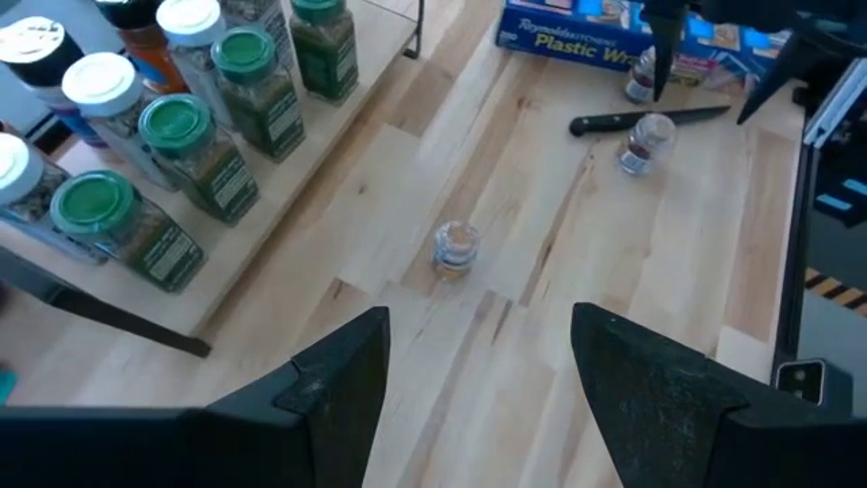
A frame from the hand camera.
sideways offset the green-capped jar at (103, 212) vs gripper
(in millimetres) A rough figure will do. -> left 205
sideways offset the white-capped jar at (103, 87) vs gripper
(in millimetres) A rough figure will do. -> left 231
Determine the axial distance between the fingertips and the white-capped jar at (103, 87). (in millimetres) A rough figure will do. -> 209
